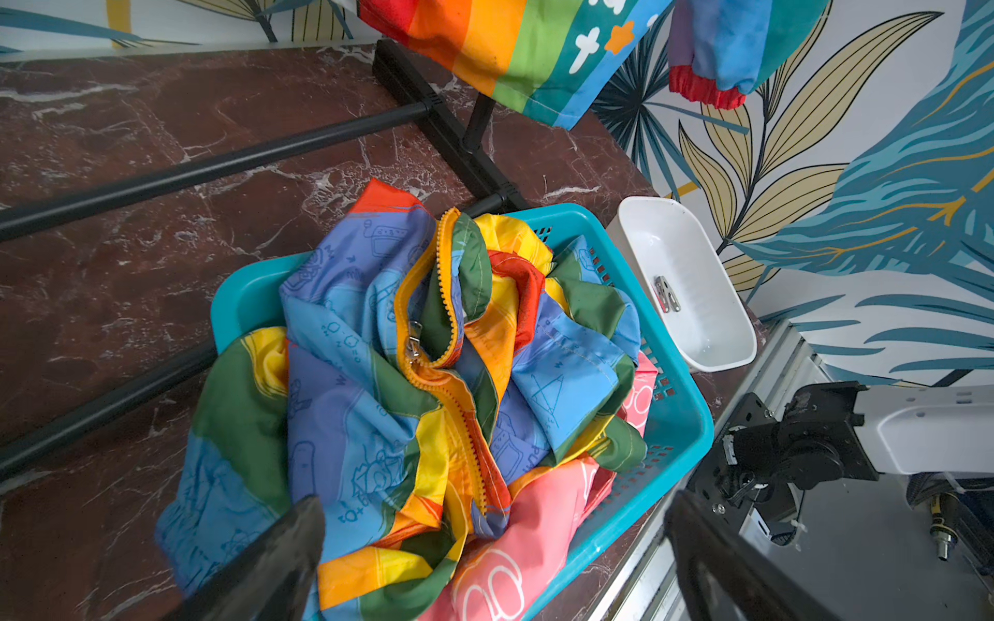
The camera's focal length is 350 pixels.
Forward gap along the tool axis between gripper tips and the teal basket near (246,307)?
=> 144 mm.
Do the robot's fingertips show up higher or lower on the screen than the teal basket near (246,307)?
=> Lower.
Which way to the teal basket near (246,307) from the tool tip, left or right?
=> Left.
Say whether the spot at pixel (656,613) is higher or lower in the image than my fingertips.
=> Lower.
